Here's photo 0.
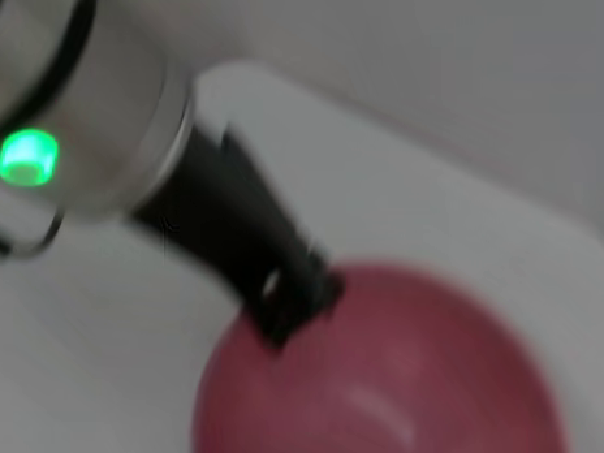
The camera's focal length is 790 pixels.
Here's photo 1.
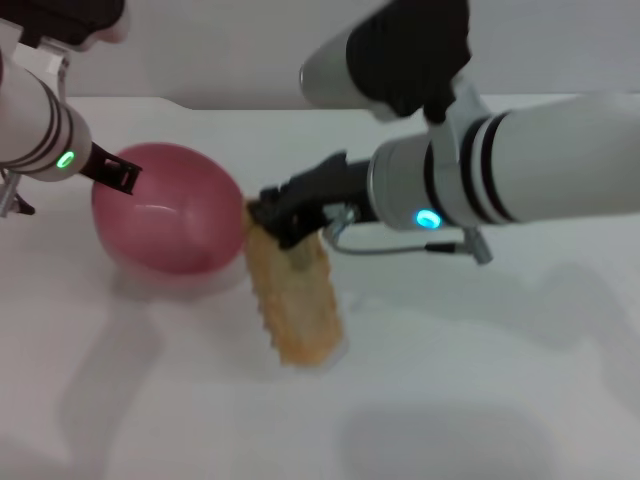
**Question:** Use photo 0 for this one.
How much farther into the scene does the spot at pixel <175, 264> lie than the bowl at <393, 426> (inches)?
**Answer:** 4.3 inches

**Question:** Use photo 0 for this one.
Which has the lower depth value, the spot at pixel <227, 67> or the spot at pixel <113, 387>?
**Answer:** the spot at pixel <113, 387>

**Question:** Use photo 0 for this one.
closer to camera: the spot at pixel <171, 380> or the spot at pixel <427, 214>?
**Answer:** the spot at pixel <171, 380>

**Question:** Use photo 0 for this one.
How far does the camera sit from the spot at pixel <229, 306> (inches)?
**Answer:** 19.5 inches

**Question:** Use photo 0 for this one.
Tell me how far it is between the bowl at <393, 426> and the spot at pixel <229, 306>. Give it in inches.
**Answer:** 5.3 inches

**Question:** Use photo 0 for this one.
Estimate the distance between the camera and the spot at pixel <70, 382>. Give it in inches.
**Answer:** 18.0 inches

